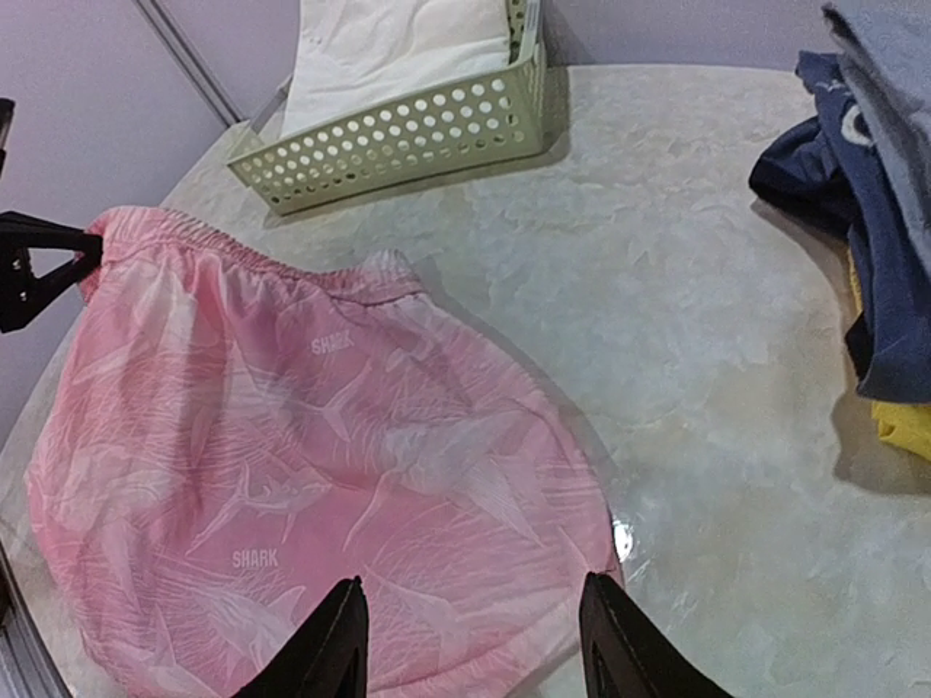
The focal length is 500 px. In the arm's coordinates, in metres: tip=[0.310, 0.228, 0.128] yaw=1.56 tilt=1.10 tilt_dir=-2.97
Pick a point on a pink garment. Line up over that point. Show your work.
Pink garment: at (221, 386)
Going straight down, the gripper lands at: (567, 628)
Error right in the picture ≈ -0.158 m
Error up in the picture ≈ 0.117 m
Picture right, in the arm's axes = (cos(yaw), sin(yaw)) = (cos(1.56), sin(1.56)) = (0.011, 1.000)
Picture up, in the arm's axes = (-sin(yaw), cos(yaw)) = (-1.000, 0.011)
Move = error right × picture right + error up × picture up = -0.158 × (0.011, 1.000) + 0.117 × (-1.000, 0.011) = (-0.119, -0.157) m
New position = tip + move = (0.310, 0.228) + (-0.119, -0.157) = (0.191, 0.071) m
Distance to move = √((-0.119)² + (-0.157)²) = 0.197 m
Lined up already (within 0.02 m)? 0.197 ≥ 0.02, so no
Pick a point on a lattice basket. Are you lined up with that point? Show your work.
Lattice basket: at (483, 119)
Going straight down, the gripper lands at: (567, 628)
Error right in the picture ≈ -0.008 m
Error up in the picture ≈ 0.322 m
Picture right, in the arm's axes = (cos(yaw), sin(yaw)) = (cos(1.56), sin(1.56)) = (0.011, 1.000)
Picture up, in the arm's axes = (-sin(yaw), cos(yaw)) = (-1.000, 0.011)
Move = error right × picture right + error up × picture up = -0.008 × (0.011, 1.000) + 0.322 × (-1.000, 0.011) = (-0.322, -0.004) m
New position = tip + move = (0.310, 0.228) + (-0.322, -0.004) = (-0.012, 0.224) m
Distance to move = √((-0.322)² + (-0.004)²) = 0.322 m
Lined up (within 0.02 m)? 0.322 ≥ 0.02, so no
